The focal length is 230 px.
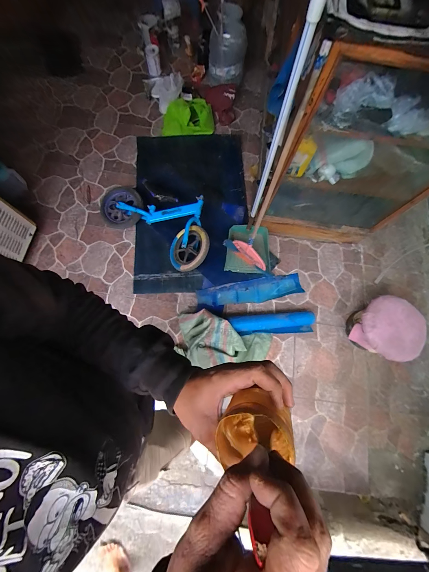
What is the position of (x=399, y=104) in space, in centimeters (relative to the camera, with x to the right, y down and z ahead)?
(57.3, -56.3, 71.0)

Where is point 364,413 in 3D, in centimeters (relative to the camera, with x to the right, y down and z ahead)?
(82.1, 70.0, 125.4)

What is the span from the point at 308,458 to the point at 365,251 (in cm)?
128.3

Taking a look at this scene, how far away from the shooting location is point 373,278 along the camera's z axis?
57.85 inches

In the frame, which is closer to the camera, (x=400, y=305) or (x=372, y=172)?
(x=372, y=172)

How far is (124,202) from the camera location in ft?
4.682

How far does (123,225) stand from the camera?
4.771ft

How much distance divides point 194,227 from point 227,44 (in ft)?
4.386

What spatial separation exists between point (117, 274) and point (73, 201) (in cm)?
62.8

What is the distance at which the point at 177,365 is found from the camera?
0.902 ft

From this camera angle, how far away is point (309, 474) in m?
1.179

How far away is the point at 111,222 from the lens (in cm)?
146.2

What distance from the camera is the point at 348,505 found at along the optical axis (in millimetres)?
1241

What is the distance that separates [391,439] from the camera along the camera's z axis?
1.236 m

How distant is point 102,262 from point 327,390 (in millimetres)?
1505

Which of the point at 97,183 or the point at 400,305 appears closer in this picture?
the point at 400,305

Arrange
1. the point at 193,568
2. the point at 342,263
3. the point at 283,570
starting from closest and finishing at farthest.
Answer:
the point at 283,570
the point at 193,568
the point at 342,263

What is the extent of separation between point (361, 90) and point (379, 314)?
917 mm

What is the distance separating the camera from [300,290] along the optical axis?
53.99 inches

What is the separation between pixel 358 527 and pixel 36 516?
1.757 m

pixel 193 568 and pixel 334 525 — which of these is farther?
pixel 334 525

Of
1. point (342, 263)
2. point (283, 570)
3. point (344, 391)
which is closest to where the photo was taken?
point (283, 570)

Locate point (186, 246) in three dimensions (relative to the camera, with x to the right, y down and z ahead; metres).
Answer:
(-0.161, -0.229, 1.321)
